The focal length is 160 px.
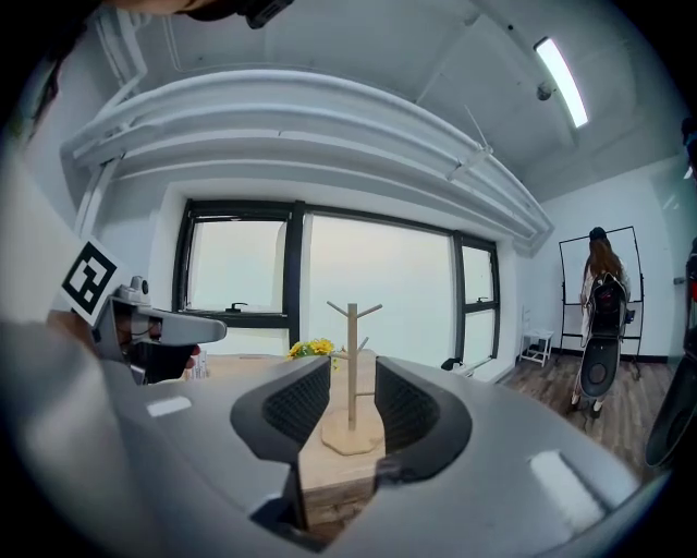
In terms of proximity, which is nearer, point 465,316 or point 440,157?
point 440,157

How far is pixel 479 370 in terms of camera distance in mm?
1577

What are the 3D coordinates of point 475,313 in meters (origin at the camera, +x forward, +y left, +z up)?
(1.744, -1.550, -0.464)

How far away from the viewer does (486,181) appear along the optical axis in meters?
1.04

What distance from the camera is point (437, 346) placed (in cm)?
153.7

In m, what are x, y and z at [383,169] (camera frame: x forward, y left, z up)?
(1.123, -0.251, 0.822)

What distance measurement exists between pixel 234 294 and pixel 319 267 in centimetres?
69.1

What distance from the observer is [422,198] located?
48.07 inches

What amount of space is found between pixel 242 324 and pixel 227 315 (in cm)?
13.1

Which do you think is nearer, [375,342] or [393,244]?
[375,342]

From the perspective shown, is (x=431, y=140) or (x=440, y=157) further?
(x=440, y=157)

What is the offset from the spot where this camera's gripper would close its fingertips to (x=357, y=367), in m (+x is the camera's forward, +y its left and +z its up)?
(0.617, -0.038, -0.384)

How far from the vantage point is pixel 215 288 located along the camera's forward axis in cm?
103.8

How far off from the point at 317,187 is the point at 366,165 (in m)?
0.42

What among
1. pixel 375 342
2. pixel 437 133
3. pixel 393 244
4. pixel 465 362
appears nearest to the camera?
pixel 437 133

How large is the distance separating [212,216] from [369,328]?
156.4cm

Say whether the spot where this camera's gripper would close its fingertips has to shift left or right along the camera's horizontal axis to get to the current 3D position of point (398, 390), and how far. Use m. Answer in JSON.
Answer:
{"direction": "right", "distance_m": 0.033}

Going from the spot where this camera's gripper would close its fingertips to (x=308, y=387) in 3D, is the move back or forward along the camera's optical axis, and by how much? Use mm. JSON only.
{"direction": "back", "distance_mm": 32}

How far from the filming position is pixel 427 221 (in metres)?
1.52

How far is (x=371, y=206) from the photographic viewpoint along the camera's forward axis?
128.0 cm

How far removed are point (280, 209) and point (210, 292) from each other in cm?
83.5

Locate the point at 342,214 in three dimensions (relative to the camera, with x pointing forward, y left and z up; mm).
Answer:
(1311, 72, 514)

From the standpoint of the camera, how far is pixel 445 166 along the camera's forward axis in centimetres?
97.5

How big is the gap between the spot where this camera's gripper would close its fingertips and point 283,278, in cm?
113.3

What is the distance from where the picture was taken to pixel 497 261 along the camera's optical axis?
6.216ft

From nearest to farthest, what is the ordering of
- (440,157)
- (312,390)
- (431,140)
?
1. (312,390)
2. (431,140)
3. (440,157)

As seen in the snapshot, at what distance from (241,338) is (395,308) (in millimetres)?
1284
